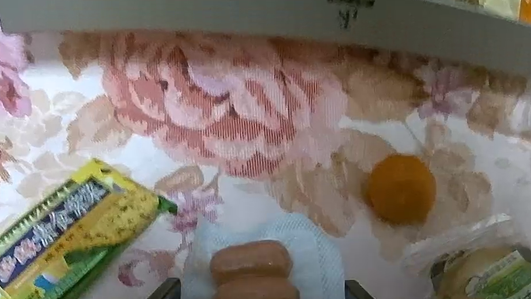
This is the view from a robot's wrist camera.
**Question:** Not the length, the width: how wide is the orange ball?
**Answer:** 0.040 meters

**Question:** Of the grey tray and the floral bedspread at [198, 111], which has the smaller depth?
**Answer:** the grey tray

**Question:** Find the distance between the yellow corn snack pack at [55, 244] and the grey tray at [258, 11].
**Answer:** 0.141 meters

